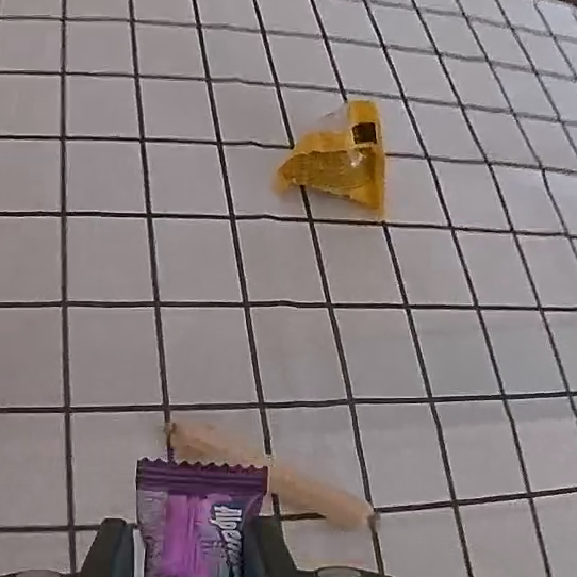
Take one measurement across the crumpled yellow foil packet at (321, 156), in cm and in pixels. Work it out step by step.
Physical size ≈ 4.4 cm
Edge pixels: (287, 155), (385, 158)
Size in the image = √((385 - 287)² + (158 - 155)²) = 98 px
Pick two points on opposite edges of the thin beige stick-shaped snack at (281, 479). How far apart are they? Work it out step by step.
Physical size ≈ 8.1 cm
Edge pixels: (168, 428), (369, 519)
Size in the image = √((369 - 168)² + (519 - 428)²) = 221 px
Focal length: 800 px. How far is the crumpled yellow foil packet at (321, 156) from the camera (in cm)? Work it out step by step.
Distance = focal length · physical size / size in the image = 800 · 4.4 / 98 = 35.9 cm
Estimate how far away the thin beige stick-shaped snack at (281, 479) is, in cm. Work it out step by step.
Distance = focal length · physical size / size in the image = 800 · 8.1 / 221 = 29.3 cm
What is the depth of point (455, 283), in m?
0.35
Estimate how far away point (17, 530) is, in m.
0.27
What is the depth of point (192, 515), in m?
0.16
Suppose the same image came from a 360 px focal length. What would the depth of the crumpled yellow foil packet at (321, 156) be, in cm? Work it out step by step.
Distance = focal length · physical size / size in the image = 360 · 4.4 / 98 = 16.2 cm
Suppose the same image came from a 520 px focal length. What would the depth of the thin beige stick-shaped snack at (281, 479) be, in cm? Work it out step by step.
Distance = focal length · physical size / size in the image = 520 · 8.1 / 221 = 19.1 cm
